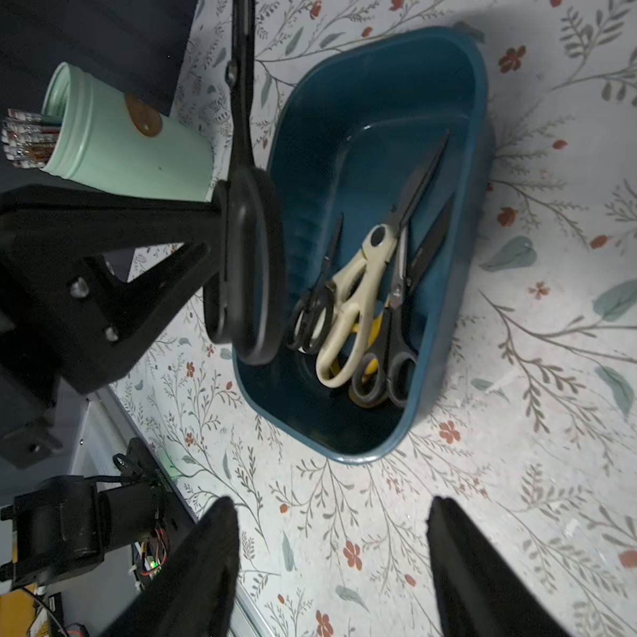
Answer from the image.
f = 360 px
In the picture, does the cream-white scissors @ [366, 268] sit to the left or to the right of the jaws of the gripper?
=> right
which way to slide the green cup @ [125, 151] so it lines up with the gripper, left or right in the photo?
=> right
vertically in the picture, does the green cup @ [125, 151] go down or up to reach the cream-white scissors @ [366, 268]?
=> down
